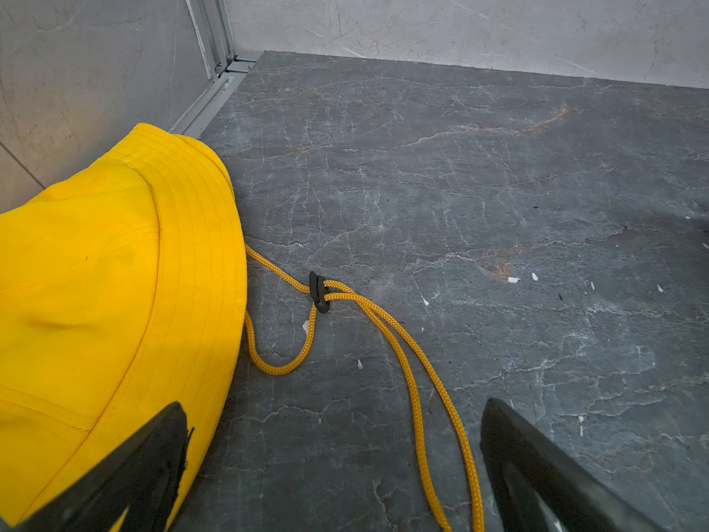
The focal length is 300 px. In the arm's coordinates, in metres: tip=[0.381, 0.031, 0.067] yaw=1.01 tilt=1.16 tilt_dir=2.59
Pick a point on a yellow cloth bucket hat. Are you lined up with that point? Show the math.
Yellow cloth bucket hat: pixel (83, 299)
Spot straight below the gripper: (336, 450)
Offset right in the picture: about -0.135 m
Offset up in the picture: about 0.063 m
Picture right, in the arm's axes = (cos(yaw), sin(yaw)) = (cos(1.01), sin(1.01)) = (0.532, 0.847)
Picture up, in the arm's axes = (-sin(yaw), cos(yaw)) = (-0.847, 0.532)
Move = offset right * picture right + offset up * picture up = -0.135 * (0.532, 0.847) + 0.063 * (-0.847, 0.532) = (-0.125, -0.081) m
Goal = tip + move = (0.381, 0.031) + (-0.125, -0.081) = (0.256, -0.050) m
Length of the move = sqrt((-0.125)^2 + (-0.081)^2) = 0.149 m
Lined up (within 0.02 m)? 0.149 >= 0.02, so no
